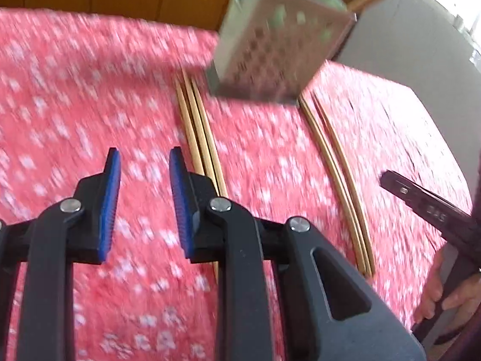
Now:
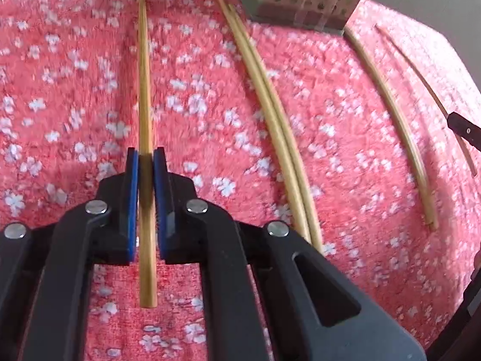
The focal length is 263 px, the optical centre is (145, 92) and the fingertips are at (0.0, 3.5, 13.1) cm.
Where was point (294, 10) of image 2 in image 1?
[251, 88]
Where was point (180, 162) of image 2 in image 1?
[136, 215]
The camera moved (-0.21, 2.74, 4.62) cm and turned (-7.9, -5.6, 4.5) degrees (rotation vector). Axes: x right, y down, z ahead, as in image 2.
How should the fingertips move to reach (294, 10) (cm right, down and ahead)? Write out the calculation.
Match in image 1: (251, 88)
Lens distortion: too large to triangulate
Depth ≈ 22.4 cm
Right of the camera ≈ 15.0 cm
Down from the camera ≈ -8.1 cm
Offset = (right, down, depth) − fingertips = (15.0, -8.1, 22.4) − (0.0, 3.5, 13.1) = (15.0, -11.6, 9.3) cm
Between the fingers? no
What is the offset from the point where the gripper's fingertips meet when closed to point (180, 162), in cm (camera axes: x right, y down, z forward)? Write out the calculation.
Match in image 1: (136, 215)
Lens distortion: too large to triangulate
Depth ≈ 14.3 cm
Right of the camera = (x − centre x) × depth ÷ focal length = (180 − 145) × 14.3 ÷ 263 = 1.9 cm
Down from the camera = (y − centre y) × depth ÷ focal length = (162 − 92) × 14.3 ÷ 263 = 3.8 cm
Offset = (right, down, depth) − fingertips = (1.9, 3.8, 14.3) − (0.0, 3.5, 13.1) = (1.9, 0.3, 1.2) cm
Between the fingers? maybe
